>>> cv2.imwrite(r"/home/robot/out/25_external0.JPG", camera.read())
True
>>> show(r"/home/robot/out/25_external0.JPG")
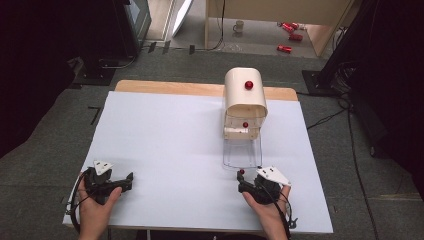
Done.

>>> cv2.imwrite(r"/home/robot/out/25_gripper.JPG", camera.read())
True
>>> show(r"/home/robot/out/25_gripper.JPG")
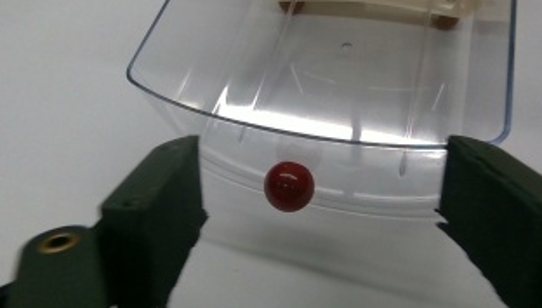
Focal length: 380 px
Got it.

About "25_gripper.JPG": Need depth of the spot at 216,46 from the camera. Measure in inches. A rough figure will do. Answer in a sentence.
From where the picture was taken, the spot at 216,46 is about 9 inches away.
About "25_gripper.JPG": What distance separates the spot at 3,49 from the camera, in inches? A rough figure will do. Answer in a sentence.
The camera is separated from the spot at 3,49 by 10 inches.
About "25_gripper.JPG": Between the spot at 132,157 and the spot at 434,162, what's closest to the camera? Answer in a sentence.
Between the spot at 434,162 and the spot at 132,157, the nearer to the camera turns out to be the spot at 434,162.
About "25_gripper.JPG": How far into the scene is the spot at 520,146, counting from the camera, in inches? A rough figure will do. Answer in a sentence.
The spot at 520,146 appears at a camera distance of 6 inches.
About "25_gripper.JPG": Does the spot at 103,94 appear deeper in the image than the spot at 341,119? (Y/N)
Y.
